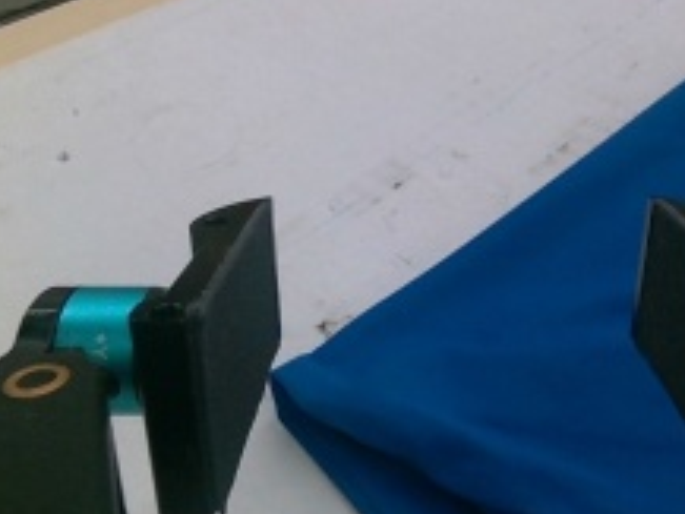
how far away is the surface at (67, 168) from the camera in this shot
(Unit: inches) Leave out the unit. 12.2
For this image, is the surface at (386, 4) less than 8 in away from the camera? nope
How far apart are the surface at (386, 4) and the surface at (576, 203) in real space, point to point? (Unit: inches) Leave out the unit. 7.2
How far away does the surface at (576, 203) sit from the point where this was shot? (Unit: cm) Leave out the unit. 26.3
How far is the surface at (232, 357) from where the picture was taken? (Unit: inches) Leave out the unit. 3.5
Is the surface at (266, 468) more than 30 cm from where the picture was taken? nope
